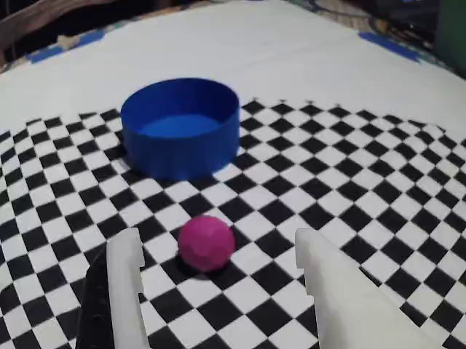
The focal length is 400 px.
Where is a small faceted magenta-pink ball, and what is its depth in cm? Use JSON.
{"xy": [206, 243], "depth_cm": 22.0}
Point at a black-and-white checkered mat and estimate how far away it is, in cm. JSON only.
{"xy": [378, 182], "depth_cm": 31.0}
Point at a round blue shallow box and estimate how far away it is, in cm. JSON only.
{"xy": [181, 128], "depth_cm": 36.0}
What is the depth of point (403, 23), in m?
0.616
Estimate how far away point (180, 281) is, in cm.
23.0
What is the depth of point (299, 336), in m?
0.205
